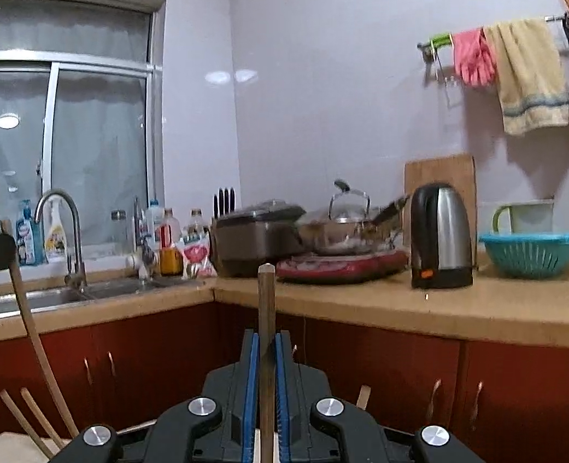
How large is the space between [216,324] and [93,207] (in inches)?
35.83

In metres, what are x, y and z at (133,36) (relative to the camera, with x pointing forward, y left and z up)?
(1.600, 0.861, 1.166)

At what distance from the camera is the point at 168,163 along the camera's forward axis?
152.6cm

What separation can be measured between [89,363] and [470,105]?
1.353 m

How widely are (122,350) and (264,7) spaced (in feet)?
5.955

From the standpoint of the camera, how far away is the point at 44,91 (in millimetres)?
1247

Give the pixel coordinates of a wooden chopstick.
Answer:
(264, 430)

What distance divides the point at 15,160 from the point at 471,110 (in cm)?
186.6

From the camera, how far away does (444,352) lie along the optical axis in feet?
1.617

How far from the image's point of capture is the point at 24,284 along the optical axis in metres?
1.007

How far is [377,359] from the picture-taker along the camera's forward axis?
590 millimetres

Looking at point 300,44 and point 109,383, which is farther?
point 300,44

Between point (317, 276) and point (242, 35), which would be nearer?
point (317, 276)

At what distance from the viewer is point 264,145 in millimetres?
1657

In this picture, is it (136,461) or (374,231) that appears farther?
(374,231)

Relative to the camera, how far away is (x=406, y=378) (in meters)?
0.542

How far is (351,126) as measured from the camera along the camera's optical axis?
50.73 inches

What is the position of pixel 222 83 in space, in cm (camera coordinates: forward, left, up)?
(176.6, 33.9, 84.6)
